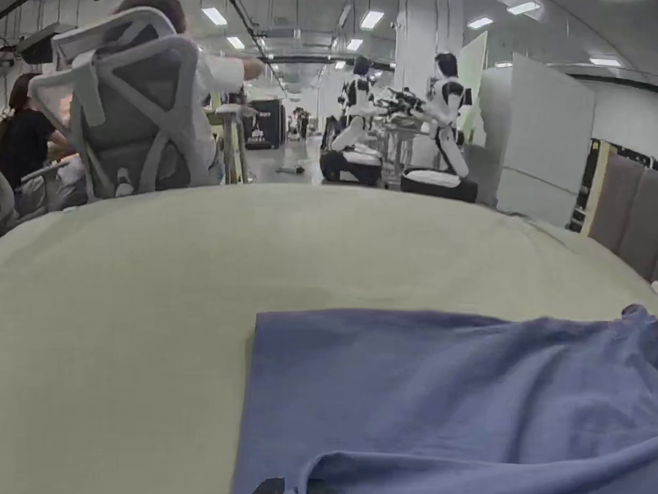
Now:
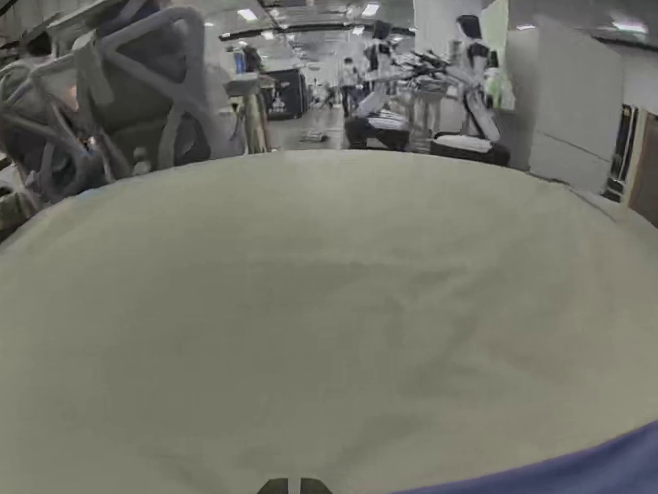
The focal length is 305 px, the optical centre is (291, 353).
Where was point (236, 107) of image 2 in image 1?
[216, 136]
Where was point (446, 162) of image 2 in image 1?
[413, 197]
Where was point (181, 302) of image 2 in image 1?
[164, 322]
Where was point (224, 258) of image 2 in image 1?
[204, 283]
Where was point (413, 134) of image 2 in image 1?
[385, 168]
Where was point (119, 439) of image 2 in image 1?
[105, 444]
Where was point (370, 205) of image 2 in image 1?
[341, 238]
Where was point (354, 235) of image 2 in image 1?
[326, 266]
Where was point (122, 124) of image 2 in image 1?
[109, 145]
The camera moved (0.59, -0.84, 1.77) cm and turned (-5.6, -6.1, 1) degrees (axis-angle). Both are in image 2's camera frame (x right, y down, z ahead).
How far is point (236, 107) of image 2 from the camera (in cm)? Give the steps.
In image 1: (216, 136)
Lens distortion: too large to triangulate
Depth ≈ 84.3 cm
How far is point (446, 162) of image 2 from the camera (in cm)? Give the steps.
In image 1: (413, 197)
Lens distortion: too large to triangulate
Depth ≈ 55.4 cm
